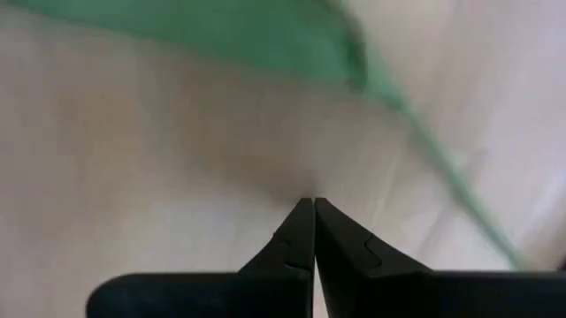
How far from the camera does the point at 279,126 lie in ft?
0.306

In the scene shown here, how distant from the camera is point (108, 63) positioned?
73 mm

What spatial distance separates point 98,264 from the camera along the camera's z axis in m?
0.099

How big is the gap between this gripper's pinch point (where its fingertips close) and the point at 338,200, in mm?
12

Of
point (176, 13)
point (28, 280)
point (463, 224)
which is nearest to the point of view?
point (176, 13)

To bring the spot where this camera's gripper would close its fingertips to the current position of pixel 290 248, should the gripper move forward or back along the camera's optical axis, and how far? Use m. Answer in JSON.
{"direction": "back", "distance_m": 0.043}

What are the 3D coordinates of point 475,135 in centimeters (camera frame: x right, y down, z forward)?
(8.0, -1.0, 11.8)

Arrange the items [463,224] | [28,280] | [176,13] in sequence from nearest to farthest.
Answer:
[176,13] < [28,280] < [463,224]

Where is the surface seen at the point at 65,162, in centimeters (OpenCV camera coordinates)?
(-6.3, 0.1, 8.1)

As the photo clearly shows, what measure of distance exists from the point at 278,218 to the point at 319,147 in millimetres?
32

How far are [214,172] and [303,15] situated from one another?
55 millimetres

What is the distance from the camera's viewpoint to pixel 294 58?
8.5 cm

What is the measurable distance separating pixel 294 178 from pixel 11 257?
0.308 ft

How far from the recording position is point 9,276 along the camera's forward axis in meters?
0.092

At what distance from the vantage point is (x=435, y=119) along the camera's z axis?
0.357ft

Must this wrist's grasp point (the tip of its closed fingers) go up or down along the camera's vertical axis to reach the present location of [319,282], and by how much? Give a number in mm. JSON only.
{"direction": "down", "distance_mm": 39}

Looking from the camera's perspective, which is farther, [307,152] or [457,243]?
[457,243]

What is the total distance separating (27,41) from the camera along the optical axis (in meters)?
0.067

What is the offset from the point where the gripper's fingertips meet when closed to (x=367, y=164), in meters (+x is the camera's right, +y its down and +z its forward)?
(0.021, -0.017, 0.001)

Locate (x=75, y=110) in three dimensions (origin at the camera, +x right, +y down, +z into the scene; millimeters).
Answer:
(-56, -13, 76)

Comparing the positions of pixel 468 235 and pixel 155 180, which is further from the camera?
pixel 468 235

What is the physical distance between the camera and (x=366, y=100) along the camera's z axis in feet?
0.319

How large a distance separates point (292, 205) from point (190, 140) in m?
0.045

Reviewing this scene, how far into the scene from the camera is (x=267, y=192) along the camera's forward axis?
0.104 metres

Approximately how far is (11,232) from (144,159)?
46mm

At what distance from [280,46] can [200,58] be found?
0.023m
